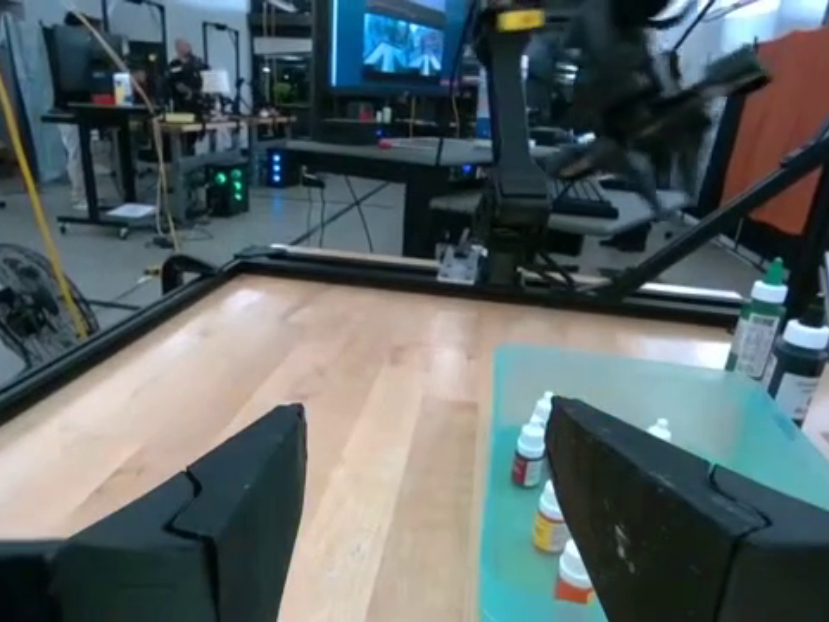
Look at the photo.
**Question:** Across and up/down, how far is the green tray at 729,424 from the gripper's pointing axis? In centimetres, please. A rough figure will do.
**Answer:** Right by 26 centimetres, then down by 16 centimetres

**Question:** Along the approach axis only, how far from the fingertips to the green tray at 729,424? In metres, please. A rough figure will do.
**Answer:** Around 0.27 metres

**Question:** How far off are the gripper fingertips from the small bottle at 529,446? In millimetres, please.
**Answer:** Around 287 millimetres

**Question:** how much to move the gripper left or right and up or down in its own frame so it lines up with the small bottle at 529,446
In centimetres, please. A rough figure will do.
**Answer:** Right by 9 centimetres, then down by 15 centimetres

